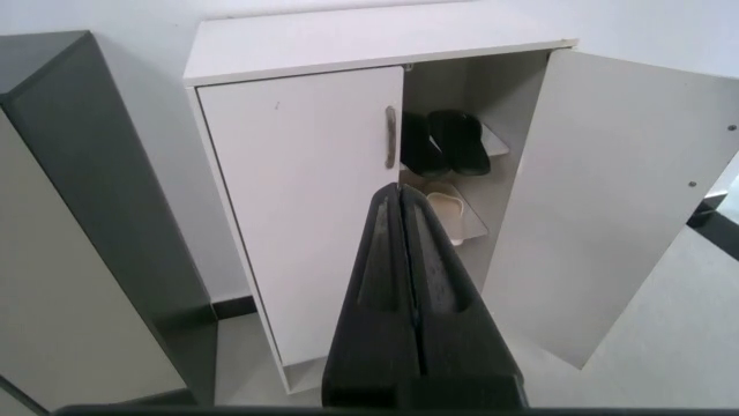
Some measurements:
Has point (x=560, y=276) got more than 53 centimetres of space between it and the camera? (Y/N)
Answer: Y
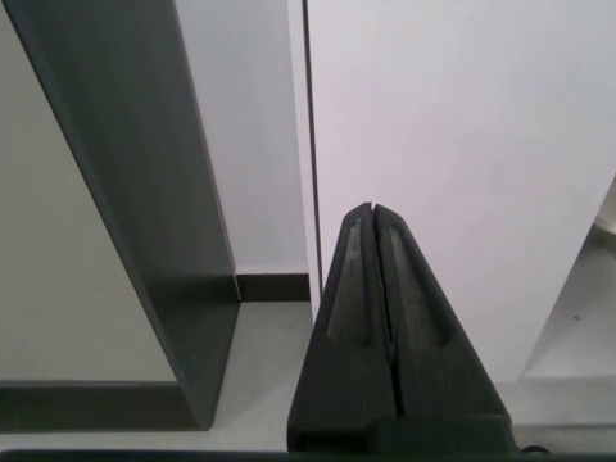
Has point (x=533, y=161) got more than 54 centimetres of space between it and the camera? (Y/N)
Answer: N
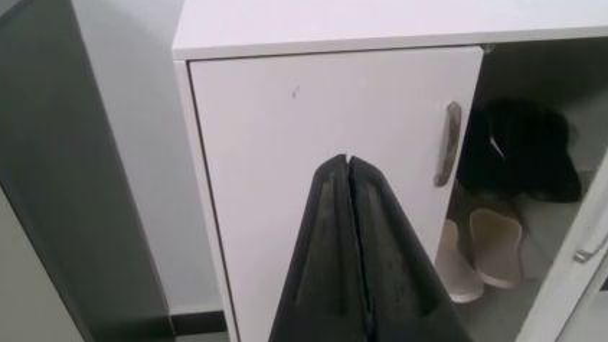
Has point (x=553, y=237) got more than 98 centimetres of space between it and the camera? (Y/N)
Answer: N
